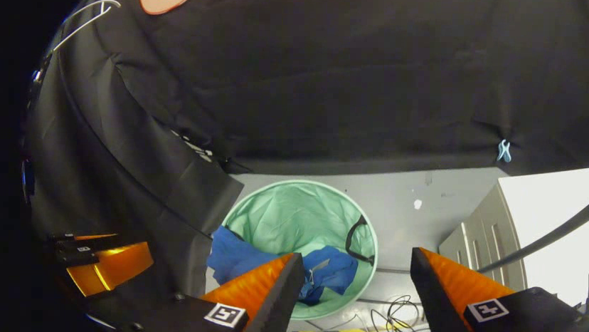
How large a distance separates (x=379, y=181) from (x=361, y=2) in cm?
103.5

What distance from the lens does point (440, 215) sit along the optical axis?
3.163 ft

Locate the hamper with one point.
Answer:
[293,216]

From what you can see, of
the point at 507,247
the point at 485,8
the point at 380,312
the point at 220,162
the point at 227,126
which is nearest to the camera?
the point at 507,247

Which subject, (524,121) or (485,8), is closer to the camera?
(485,8)

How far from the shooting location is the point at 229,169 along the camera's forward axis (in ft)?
4.26

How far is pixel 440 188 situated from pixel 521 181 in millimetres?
822

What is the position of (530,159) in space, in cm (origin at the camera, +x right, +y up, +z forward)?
(136.7, 3.2, 79.2)

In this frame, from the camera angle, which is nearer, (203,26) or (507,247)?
(507,247)

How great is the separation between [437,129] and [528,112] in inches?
21.91

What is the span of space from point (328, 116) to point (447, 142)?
63.6cm

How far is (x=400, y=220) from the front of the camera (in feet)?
3.38

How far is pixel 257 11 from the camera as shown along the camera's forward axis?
54.5 cm

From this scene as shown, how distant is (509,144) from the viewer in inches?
32.77

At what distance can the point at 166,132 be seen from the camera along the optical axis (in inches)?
35.72

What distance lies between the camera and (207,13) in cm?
54.1

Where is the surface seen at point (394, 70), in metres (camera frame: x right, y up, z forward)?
(0.335, 0.387, 0.679)

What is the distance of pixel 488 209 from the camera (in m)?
0.39
